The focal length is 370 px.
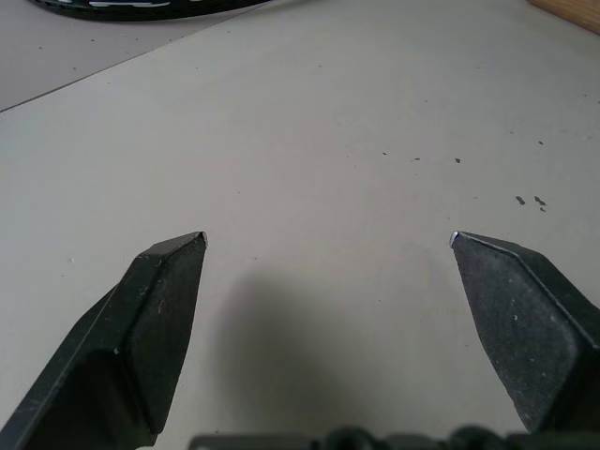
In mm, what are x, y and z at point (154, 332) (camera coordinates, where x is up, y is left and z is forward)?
(-19, 26, 67)

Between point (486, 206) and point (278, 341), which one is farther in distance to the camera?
point (486, 206)

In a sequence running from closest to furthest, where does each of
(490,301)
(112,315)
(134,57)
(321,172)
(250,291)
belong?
(112,315) → (490,301) → (250,291) → (321,172) → (134,57)

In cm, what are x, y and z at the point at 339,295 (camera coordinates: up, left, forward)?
(-2.2, -1.2, 11.6)

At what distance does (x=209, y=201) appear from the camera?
0.448ft

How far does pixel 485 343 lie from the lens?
0.284 ft

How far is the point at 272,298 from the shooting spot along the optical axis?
4.49 inches

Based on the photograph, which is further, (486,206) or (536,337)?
(486,206)

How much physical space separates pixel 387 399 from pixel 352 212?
0.066 metres

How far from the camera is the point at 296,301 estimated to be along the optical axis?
0.114 metres

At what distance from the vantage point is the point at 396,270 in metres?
0.122

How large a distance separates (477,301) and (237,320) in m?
0.065

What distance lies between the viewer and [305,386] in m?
0.096

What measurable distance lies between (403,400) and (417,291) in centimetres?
3.4

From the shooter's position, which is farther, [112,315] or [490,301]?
[490,301]

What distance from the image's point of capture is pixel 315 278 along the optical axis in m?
0.116

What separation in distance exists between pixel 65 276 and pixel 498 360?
0.121m

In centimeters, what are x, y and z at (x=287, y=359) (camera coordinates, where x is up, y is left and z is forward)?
(-3.6, 0.4, 10.1)

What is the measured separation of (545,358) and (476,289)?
2.6cm

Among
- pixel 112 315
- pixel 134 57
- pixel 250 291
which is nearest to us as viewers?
pixel 112 315

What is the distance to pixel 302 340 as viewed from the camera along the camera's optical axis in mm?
105

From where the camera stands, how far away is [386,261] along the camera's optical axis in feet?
0.408

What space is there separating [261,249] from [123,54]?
15.8 centimetres
